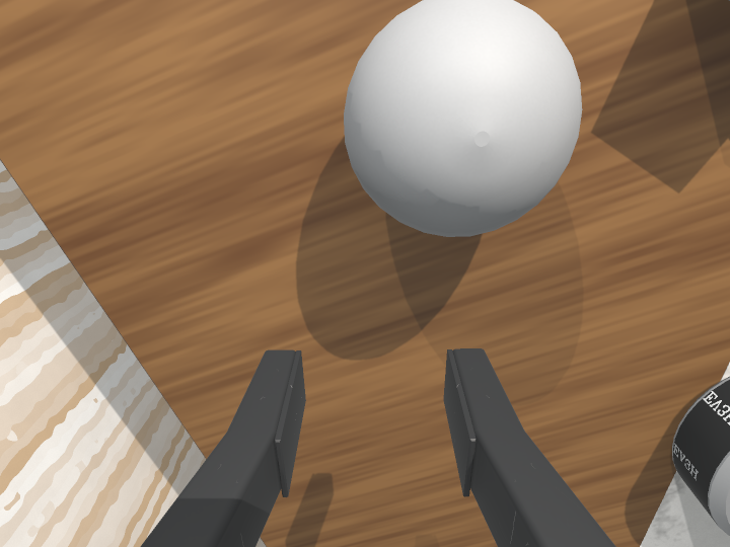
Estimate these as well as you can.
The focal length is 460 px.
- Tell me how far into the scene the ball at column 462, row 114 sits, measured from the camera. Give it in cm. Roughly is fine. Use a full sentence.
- As far as I can tell, the ball at column 462, row 114 is 10 cm from the camera.
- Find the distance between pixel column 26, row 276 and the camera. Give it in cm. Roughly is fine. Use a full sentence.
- From where the picture was taken, pixel column 26, row 276 is about 38 cm away.
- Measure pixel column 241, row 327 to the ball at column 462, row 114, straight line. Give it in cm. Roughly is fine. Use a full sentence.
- The straight-line distance between pixel column 241, row 327 and the ball at column 462, row 114 is 14 cm.
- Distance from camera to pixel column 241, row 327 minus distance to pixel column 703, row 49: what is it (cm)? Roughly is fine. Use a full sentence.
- The difference in camera distance, pixel column 241, row 327 minus pixel column 703, row 49, is 5 cm.
